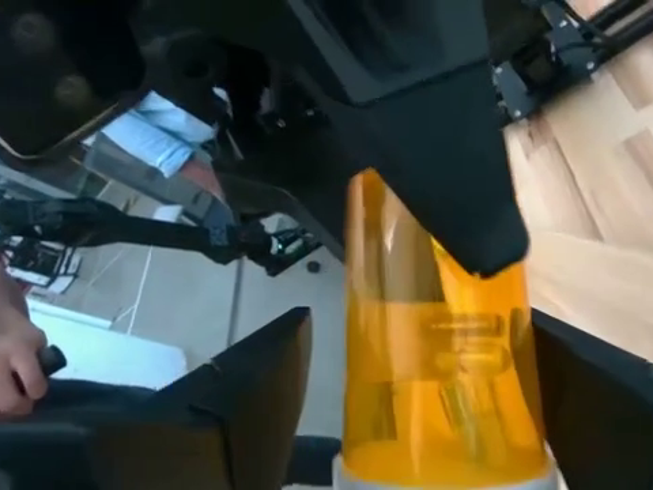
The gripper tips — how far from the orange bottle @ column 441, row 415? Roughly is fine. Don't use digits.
thirty-six millimetres
